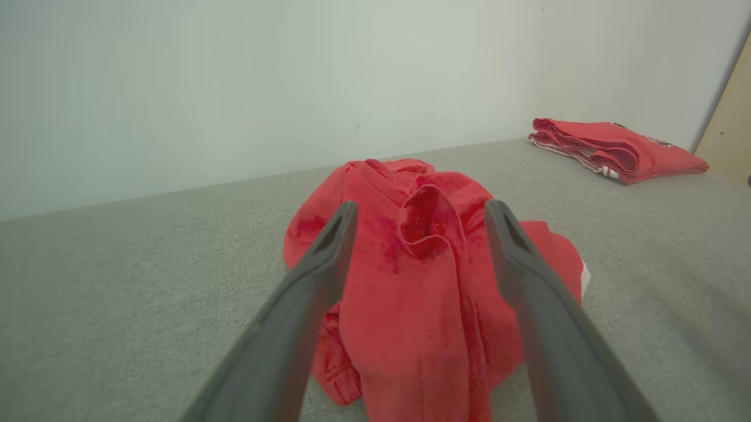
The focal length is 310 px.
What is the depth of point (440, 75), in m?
0.582
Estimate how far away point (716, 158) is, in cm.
107.1
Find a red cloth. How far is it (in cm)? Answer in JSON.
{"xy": [627, 155], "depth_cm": 37.3}
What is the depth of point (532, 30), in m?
0.619
